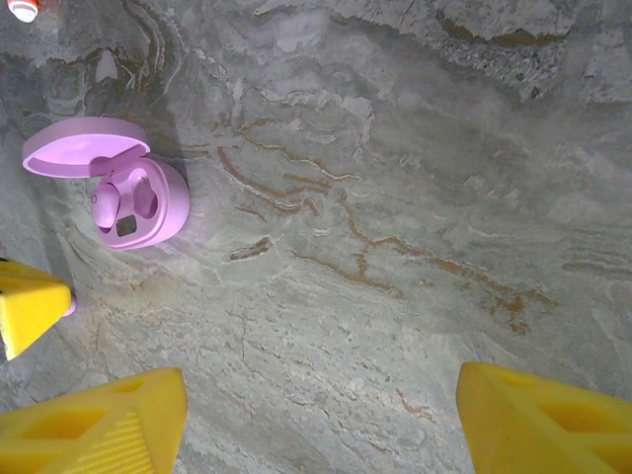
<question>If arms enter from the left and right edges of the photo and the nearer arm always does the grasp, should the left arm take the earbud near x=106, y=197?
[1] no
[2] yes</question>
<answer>2</answer>
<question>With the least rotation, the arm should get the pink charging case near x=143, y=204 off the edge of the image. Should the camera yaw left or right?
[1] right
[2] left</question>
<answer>1</answer>
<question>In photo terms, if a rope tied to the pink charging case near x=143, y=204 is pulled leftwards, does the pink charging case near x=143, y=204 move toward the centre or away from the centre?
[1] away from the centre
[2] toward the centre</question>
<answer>1</answer>
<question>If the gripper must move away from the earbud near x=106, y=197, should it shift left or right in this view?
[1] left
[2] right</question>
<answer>2</answer>
